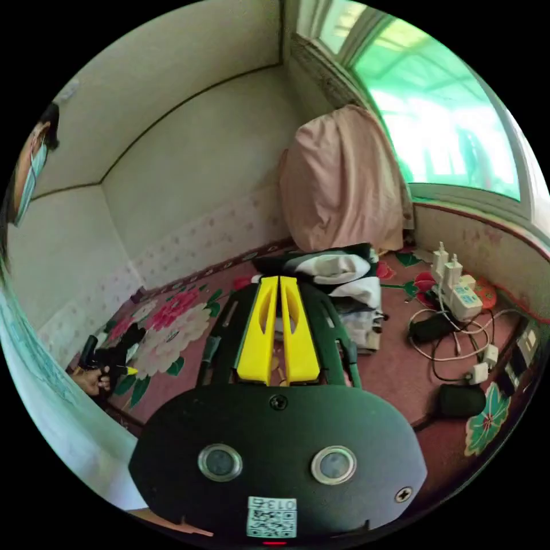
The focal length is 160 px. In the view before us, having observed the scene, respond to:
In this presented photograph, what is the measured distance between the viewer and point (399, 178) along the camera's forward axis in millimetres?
730

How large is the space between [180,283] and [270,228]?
146.8 centimetres

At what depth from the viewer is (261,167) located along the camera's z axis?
5.245 ft

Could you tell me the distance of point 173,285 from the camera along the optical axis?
81.41 inches

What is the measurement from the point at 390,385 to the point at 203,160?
8.091 feet

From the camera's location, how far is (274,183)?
169.0cm

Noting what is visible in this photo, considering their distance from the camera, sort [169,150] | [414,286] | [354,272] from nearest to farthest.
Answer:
[354,272], [414,286], [169,150]

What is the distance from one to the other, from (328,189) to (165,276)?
2.515 metres

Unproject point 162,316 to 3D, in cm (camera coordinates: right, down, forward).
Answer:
(-110.0, 35.7, 131.7)

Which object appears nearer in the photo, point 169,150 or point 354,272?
point 354,272

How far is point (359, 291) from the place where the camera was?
1.429ft

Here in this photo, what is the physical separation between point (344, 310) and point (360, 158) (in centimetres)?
92.1

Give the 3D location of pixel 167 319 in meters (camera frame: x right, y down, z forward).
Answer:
(-0.974, 0.360, 1.227)

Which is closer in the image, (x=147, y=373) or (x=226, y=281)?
(x=147, y=373)

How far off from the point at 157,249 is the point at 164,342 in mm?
1716

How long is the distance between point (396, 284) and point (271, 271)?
2.238 ft

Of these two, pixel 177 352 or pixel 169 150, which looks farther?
pixel 169 150

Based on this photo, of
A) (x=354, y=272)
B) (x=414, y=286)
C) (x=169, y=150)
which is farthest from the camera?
(x=169, y=150)

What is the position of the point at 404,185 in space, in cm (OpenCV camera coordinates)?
(83.4, -60.7, 74.0)

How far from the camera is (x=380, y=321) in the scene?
49.3cm

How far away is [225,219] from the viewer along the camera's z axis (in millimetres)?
1896

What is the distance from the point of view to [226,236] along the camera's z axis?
200.2 cm

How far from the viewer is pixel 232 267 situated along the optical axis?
186.1 cm
